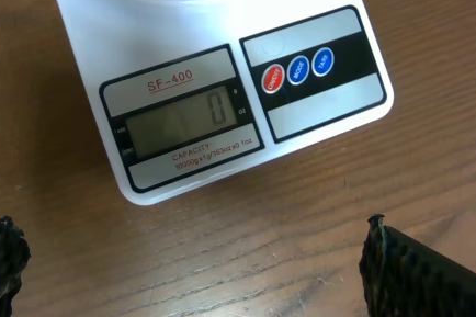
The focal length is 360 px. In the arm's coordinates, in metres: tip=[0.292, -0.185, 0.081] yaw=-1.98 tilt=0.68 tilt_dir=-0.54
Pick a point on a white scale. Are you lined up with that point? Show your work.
White scale: pixel (231, 66)
Spot straight below the gripper: (176, 222)
Offset right in the image ≈ 0.024 m
Offset up in the image ≈ 0.076 m
Image right, in the arm's axes = (cos(yaw), sin(yaw)) = (cos(-1.98), sin(-1.98)) = (-0.398, -0.917)
Image up, in the arm's axes = (-sin(yaw), cos(yaw)) = (0.917, -0.398)
Move = offset right × image right + offset up × image up = 0.024 × (-0.398, -0.917) + 0.076 × (0.917, -0.398) = (0.060, -0.052) m
Goal = tip + move = (0.292, -0.185) + (0.060, -0.052) = (0.352, -0.237) m
Distance to move = √(0.060² + (-0.052)²) = 0.079 m
Lined up (within 0.02 m)? 0.079 ≥ 0.02, so no
